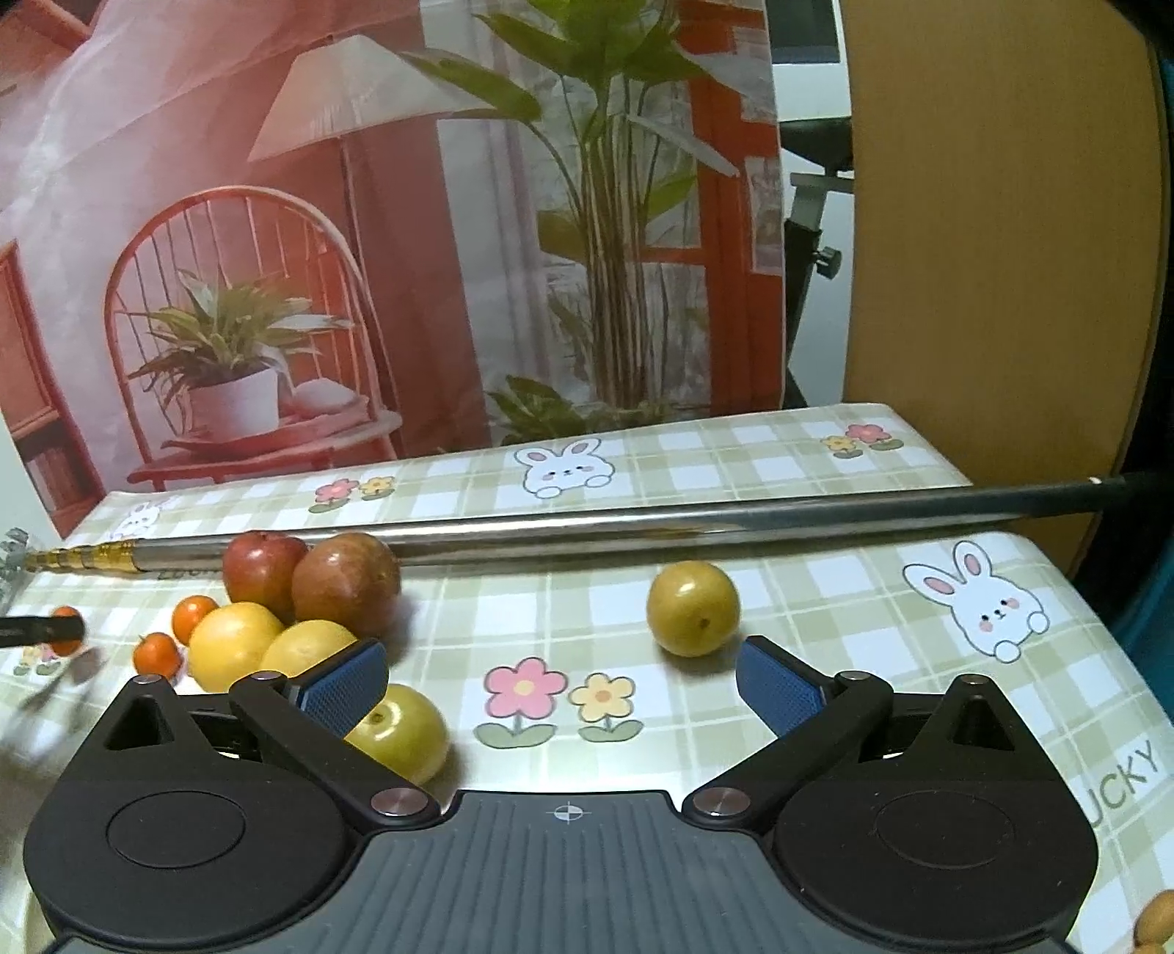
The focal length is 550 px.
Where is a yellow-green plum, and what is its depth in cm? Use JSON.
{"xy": [692, 607], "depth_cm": 24.7}
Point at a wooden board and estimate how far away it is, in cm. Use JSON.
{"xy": [991, 243], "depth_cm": 31.0}
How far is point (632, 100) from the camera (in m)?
0.470
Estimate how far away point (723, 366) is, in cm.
64.7
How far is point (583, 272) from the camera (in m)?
0.584
